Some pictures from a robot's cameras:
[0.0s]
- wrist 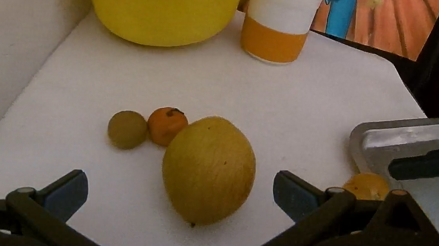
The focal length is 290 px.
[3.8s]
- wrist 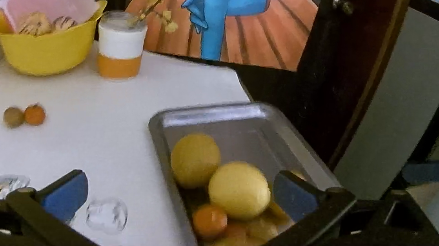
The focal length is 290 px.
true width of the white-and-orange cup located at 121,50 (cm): 7.7
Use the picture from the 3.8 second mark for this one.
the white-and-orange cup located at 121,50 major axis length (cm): 12.0
